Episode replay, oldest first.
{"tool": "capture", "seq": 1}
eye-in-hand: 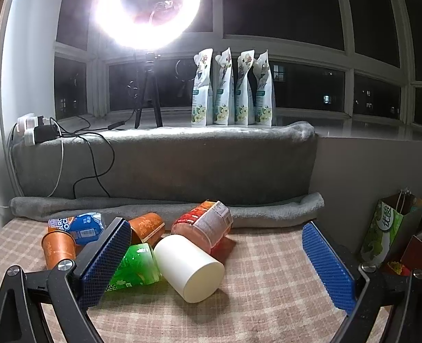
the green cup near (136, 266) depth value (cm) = 26.7
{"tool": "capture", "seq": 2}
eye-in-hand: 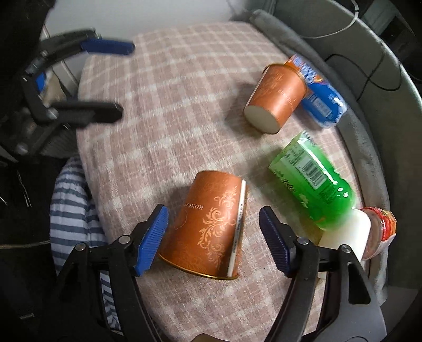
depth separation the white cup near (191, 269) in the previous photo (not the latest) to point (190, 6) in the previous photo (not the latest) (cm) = 16.5
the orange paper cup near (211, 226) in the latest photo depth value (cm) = 10.0
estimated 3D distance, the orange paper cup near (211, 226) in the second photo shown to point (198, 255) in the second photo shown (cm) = 2.1
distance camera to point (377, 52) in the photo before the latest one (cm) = 99.6
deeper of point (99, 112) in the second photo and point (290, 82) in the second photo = point (290, 82) in the second photo
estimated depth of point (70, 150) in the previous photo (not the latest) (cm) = 42.5
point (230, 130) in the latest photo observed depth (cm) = 20.4
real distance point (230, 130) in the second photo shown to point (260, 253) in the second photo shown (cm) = 15.7
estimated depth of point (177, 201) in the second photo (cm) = 16.9
